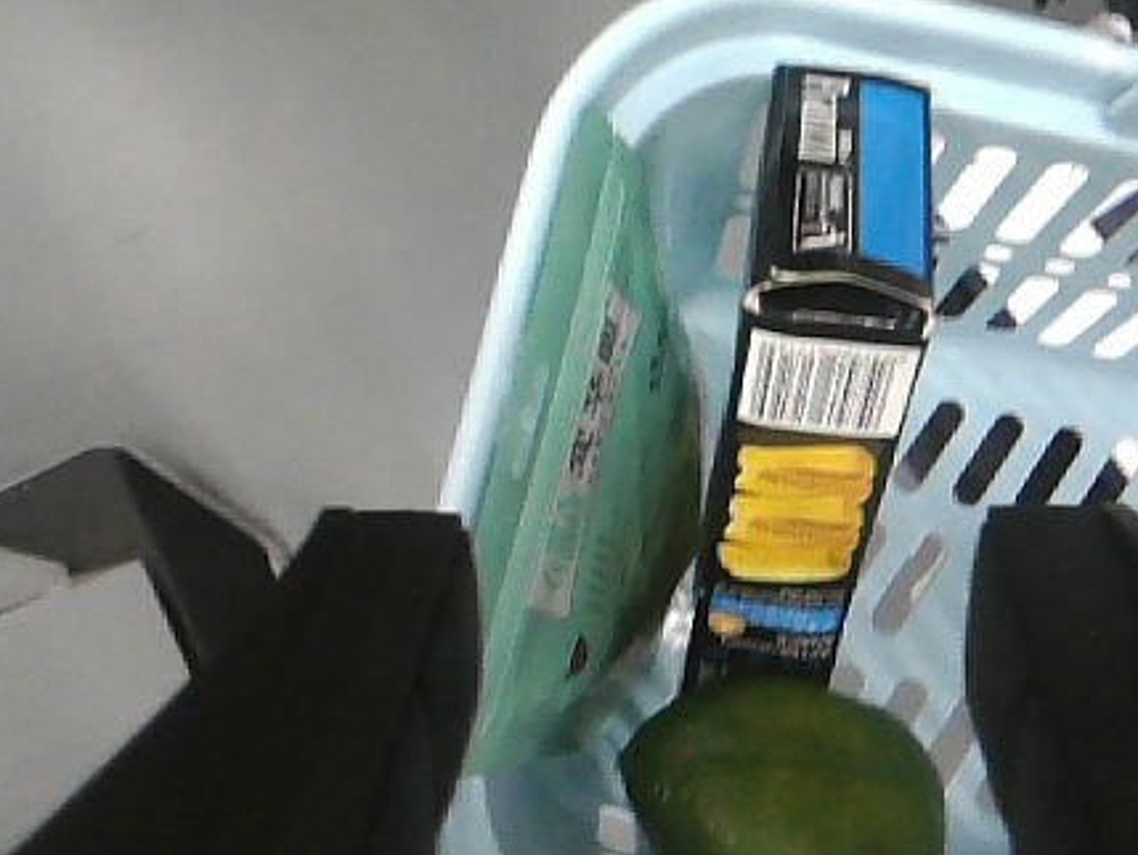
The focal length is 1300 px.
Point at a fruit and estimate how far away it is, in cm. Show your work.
Location: (778, 795)
Edge pixels: (632, 801), (943, 801)
Apparent size = 943 - 632 = 311 px
Physical size ≈ 7.8 cm
Depth = focal length × physical size / apparent size = 1300 × 7.8 / 311 = 32.6 cm
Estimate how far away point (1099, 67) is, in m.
0.287
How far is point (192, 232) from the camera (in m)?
1.189
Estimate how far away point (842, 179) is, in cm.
26.5
